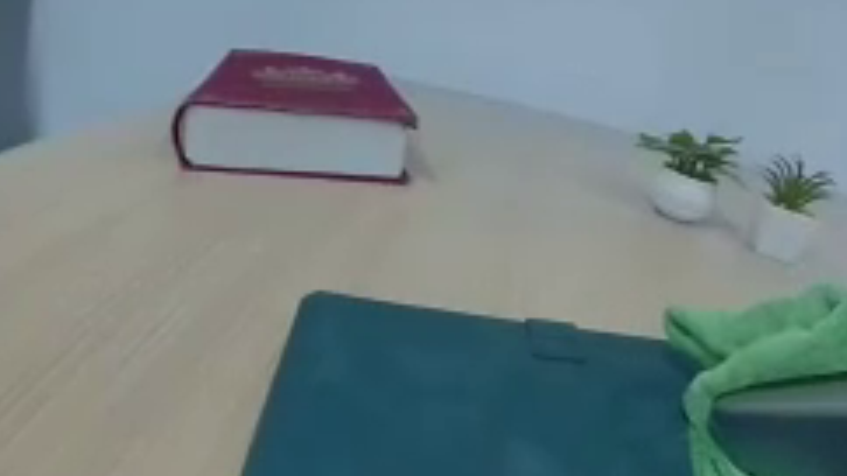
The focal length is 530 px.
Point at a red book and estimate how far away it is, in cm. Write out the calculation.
Position in the image: (292, 117)
Edges: (181, 108), (418, 124)
Span in pixels = sqrt((418 - 181)^2 + (124 - 108)^2) = 238 px
Physical span ≈ 17.0 cm
Depth = focal length * physical span / span in pixels = 530 * 17.0 / 238 = 37.9 cm
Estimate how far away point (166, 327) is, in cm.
20.2
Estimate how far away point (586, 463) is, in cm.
16.3
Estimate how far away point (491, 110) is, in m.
0.763
